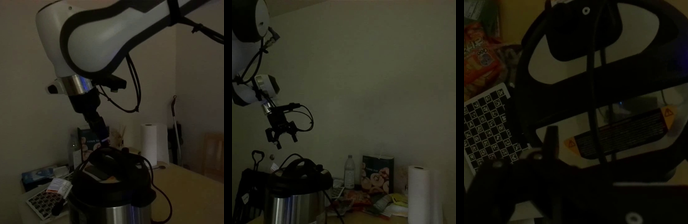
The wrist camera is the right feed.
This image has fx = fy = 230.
Between the red snack bag seen at (473,65) and the lid handle seen at (639,74), the one more in the foreground is the lid handle.
Checking the surface at (590,149) against the black-and-white checkered board seen at (481,124), the one with less depth is the surface at (590,149).
The camera is separated from the surface at (650,214) by 8 centimetres.
Ranking the surface at (680,66) and the surface at (525,211) by depth, the farther comes out as the surface at (525,211).
The z-distance from the camera to the surface at (551,79) is 30 centimetres.
Seen from the camera, the surface at (638,41) lies at a depth of 27 centimetres.
